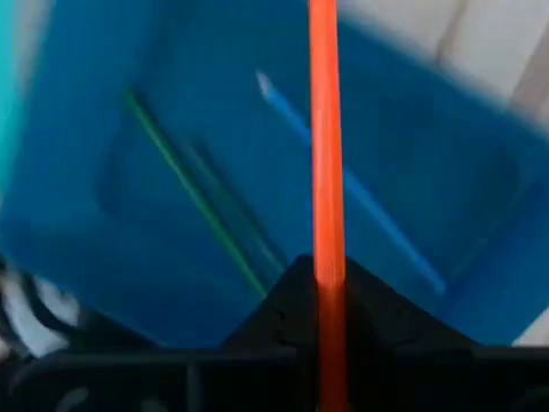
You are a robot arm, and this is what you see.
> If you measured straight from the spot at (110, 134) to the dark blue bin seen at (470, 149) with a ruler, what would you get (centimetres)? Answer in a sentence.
The 3D distance between the spot at (110, 134) and the dark blue bin seen at (470, 149) comes to 22 centimetres.
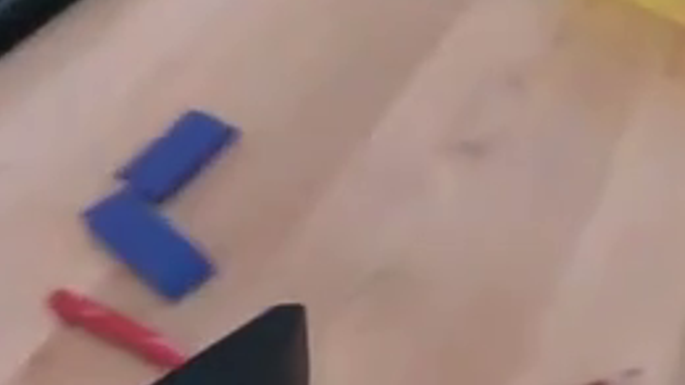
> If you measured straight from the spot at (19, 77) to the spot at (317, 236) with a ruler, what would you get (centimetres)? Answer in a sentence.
The 3D distance between the spot at (19, 77) and the spot at (317, 236) comes to 15 centimetres.
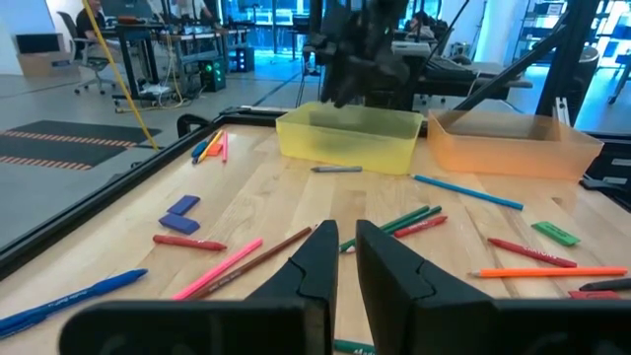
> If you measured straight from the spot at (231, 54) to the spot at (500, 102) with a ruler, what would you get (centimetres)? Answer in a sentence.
The 3D distance between the spot at (231, 54) and the spot at (500, 102) comes to 531 centimetres.
